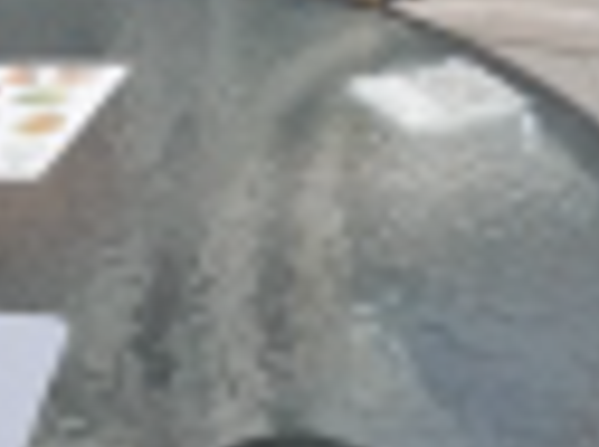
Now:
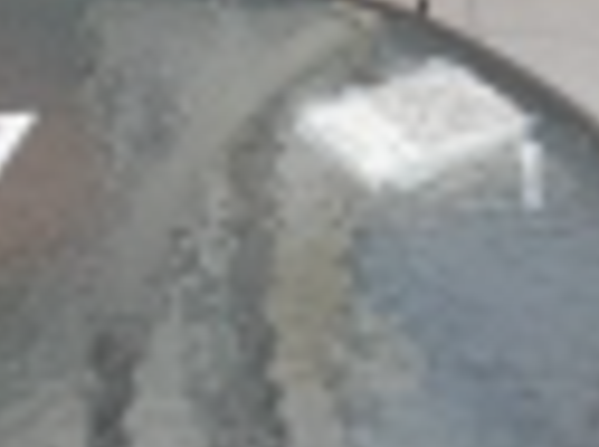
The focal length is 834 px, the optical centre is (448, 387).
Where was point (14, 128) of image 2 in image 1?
[112, 73]
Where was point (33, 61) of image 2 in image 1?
[119, 32]
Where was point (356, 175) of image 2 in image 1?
[396, 124]
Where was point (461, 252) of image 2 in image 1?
[478, 175]
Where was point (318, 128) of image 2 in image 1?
[364, 93]
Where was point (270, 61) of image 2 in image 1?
[314, 51]
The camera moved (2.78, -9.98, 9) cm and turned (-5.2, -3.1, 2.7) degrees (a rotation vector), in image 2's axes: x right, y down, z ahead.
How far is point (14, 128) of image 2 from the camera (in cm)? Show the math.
Same point in image 1: (112, 73)
Lens distortion: too large to triangulate
Depth by eye ≈ 38.6 cm
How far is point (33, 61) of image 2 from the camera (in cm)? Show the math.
Same point in image 1: (119, 32)
Lens distortion: too large to triangulate
Depth by eye ≈ 43.7 cm
